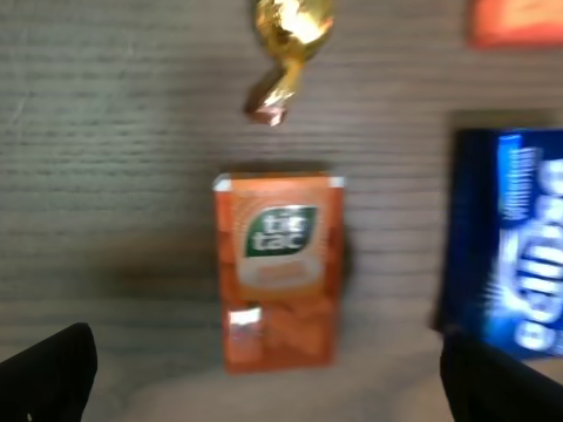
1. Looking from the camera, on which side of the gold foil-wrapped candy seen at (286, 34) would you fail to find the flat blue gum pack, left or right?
left
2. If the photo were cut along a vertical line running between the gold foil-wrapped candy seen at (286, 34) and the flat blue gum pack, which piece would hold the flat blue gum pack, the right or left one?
right
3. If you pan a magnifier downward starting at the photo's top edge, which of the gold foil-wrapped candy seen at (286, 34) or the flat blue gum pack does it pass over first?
the gold foil-wrapped candy
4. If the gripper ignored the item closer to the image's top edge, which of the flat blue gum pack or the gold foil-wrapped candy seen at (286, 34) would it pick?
the flat blue gum pack
